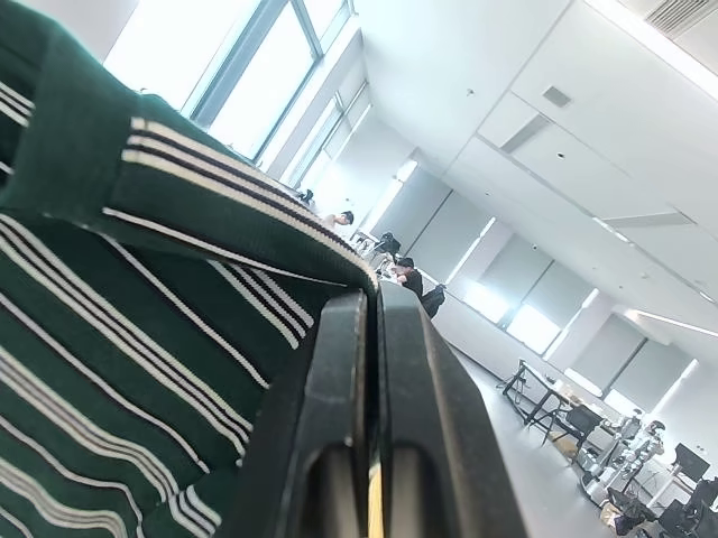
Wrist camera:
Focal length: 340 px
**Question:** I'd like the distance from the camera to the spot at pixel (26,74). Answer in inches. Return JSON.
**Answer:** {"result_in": 3.2}

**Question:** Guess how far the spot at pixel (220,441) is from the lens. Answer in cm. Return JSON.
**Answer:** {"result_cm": 11.7}

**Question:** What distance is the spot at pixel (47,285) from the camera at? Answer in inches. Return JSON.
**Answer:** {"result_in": 4.1}

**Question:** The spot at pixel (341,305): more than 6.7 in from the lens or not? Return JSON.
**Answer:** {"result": false}

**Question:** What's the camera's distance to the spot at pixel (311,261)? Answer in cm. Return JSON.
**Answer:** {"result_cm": 9.3}

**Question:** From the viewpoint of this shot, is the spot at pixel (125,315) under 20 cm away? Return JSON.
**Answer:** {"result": true}

